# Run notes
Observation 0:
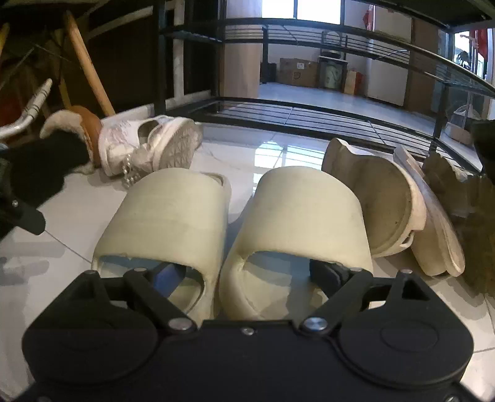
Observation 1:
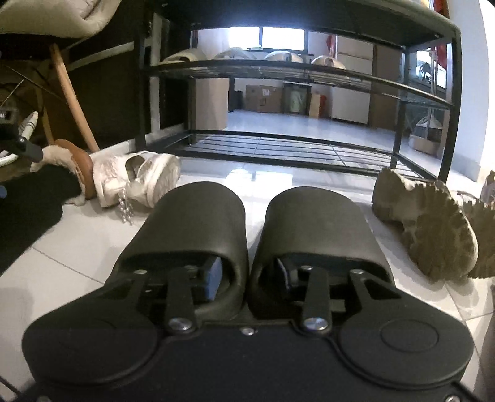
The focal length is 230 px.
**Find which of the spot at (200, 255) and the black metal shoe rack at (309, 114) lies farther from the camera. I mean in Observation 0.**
black metal shoe rack at (309, 114)

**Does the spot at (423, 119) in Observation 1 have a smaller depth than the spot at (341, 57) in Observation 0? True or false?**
true

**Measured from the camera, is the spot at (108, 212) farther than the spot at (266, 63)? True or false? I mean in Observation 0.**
false

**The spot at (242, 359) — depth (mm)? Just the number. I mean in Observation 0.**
44

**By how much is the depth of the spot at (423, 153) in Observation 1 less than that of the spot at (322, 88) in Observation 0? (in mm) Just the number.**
1350

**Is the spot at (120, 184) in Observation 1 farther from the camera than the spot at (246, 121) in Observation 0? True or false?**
false

